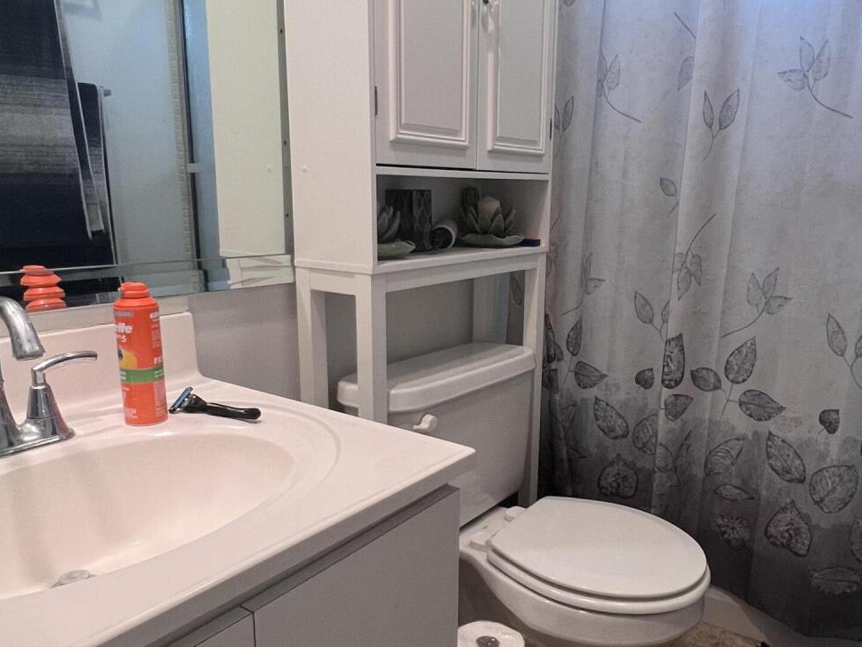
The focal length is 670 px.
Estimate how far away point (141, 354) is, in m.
0.83
